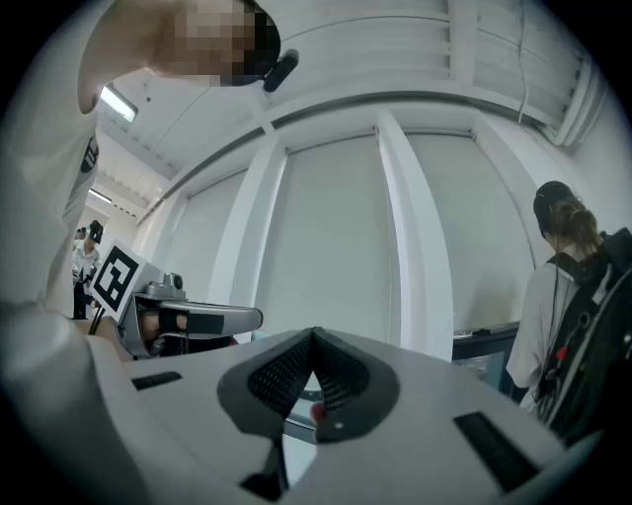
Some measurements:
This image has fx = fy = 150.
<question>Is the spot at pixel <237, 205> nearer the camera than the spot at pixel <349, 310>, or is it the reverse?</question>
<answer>The spot at pixel <349, 310>.</answer>
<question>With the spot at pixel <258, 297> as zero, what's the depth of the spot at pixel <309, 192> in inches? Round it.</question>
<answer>5 in.</answer>
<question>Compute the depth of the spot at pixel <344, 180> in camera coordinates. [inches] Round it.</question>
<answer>32 in.</answer>
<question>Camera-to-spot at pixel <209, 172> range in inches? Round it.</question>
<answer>53 in.</answer>
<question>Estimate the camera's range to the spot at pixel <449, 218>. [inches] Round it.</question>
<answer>22 in.</answer>
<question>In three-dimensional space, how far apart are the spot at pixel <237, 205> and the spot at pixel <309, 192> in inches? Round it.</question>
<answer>18 in.</answer>
